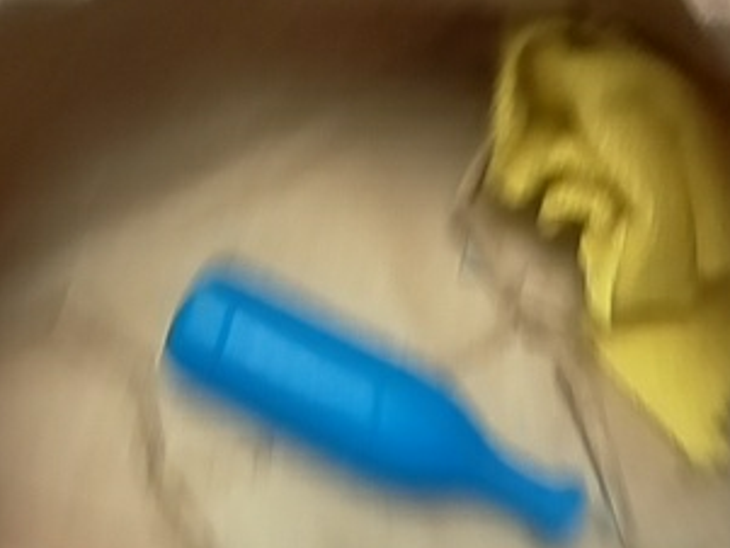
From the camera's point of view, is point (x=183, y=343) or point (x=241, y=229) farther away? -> Point (x=241, y=229)
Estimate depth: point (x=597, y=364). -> 22 centimetres
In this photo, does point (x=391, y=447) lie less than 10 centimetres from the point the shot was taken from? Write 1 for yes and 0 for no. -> 0
